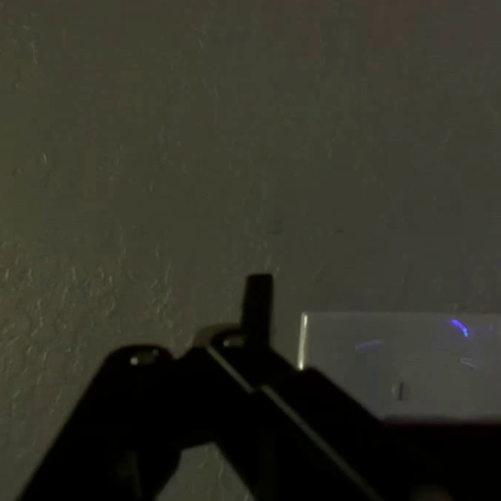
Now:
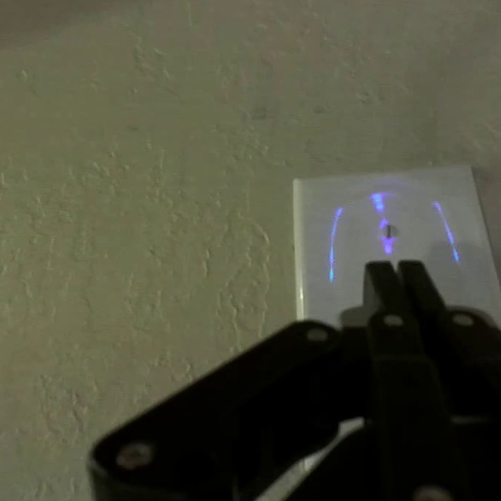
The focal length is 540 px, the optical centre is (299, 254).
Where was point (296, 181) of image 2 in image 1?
[305, 315]
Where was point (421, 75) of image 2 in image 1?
[454, 198]
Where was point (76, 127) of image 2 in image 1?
[86, 224]
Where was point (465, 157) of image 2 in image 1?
[495, 304]
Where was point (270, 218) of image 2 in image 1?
hidden
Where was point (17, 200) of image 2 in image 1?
[17, 302]
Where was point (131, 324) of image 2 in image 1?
hidden
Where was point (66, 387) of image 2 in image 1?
out of view
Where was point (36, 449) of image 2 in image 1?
out of view
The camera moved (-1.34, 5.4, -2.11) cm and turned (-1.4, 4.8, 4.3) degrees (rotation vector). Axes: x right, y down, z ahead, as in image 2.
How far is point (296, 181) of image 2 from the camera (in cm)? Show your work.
Same point in image 1: (305, 315)
Lens distortion: small
With the camera's turn undone = (305, 315) rotated by (1.4, -4.8, -4.3) degrees = (264, 303)
Parallax in y = 303 - 181 = 122 px
Pixels from centre = 303 - 254 = 49 px
Depth = (focal length × move down - pixels from centre × move ahead) / parallax = (540 × 5.4 - 49 × (-2.11)) / 122 = (2916 - (-103.39)) / 122 = 3019.39 / 122 = 24.7 cm
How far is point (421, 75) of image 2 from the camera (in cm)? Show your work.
Same point in image 1: (454, 198)
Lens distortion: small
With the camera's turn undone = (454, 198) rotated by (1.4, -4.8, -4.3) degrees = (402, 176)
Parallax in y = 176 - 75 = 101 px
Pixels from centre = 176 - 254 = -78 px
Depth = (focal length × move down - pixels from centre × move ahead) / parallax = (540 × 5.4 - (-78) × (-2.11)) / 101 = (2916 - 164.58) / 101 = 2751.42 / 101 = 27.2 cm
